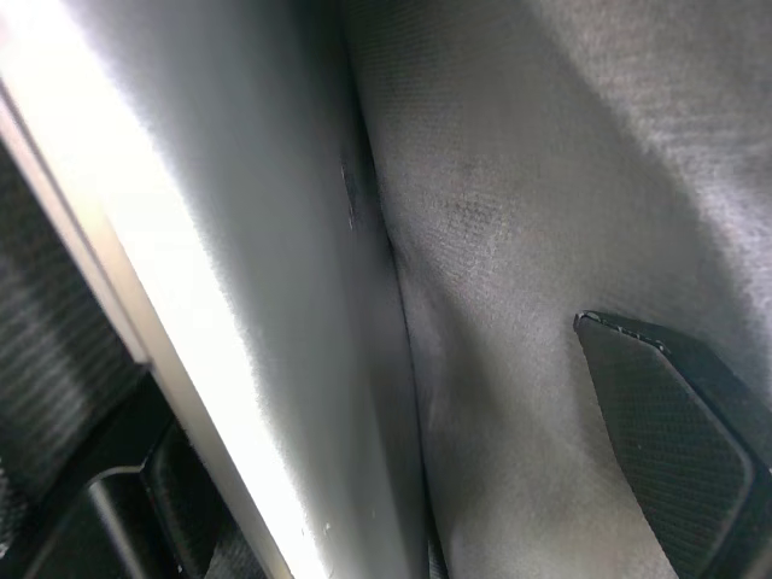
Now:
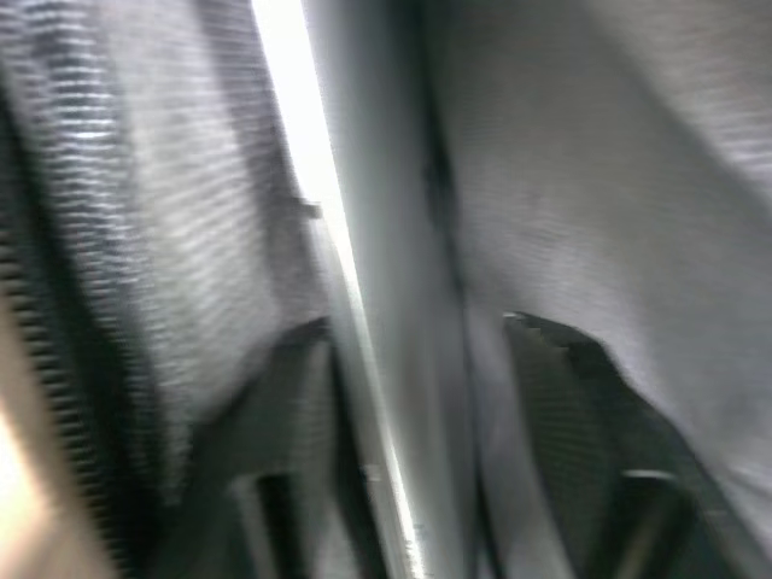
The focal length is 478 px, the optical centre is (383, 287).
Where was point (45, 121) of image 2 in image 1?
out of view
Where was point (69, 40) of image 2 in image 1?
out of view
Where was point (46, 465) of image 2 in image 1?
out of view
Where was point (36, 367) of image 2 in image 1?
out of view
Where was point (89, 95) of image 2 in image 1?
out of view
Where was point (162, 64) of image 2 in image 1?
out of view
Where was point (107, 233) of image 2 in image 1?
out of view
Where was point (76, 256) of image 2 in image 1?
out of view
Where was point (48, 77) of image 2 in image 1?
out of view
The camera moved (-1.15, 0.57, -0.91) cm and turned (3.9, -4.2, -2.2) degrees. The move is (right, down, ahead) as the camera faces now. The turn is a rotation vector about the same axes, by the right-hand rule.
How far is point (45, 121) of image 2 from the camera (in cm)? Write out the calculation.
In image 1: out of view, so can't triangulate
Depth ≈ 5.7 cm
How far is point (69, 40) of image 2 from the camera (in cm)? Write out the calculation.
In image 1: out of view, so can't triangulate
Depth ≈ 5.6 cm
